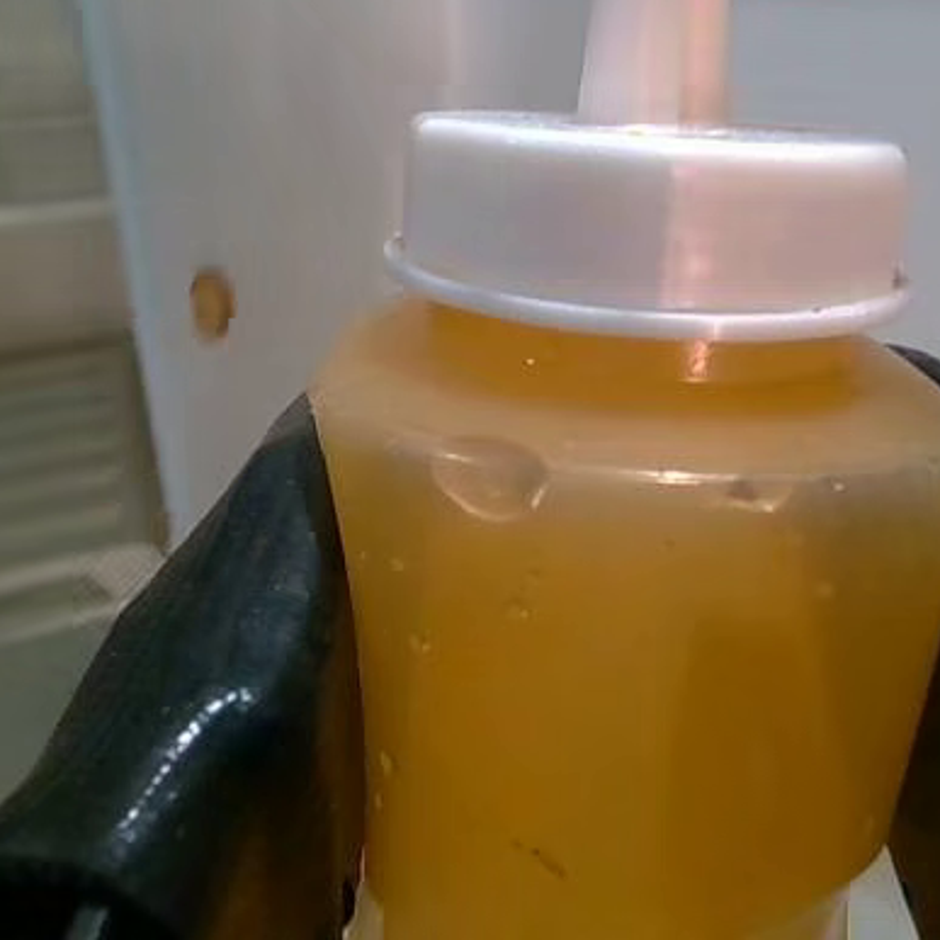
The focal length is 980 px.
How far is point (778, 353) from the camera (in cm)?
6.3
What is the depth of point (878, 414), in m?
0.06
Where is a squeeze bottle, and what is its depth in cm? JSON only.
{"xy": [654, 513], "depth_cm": 5.5}
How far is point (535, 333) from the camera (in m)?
0.06
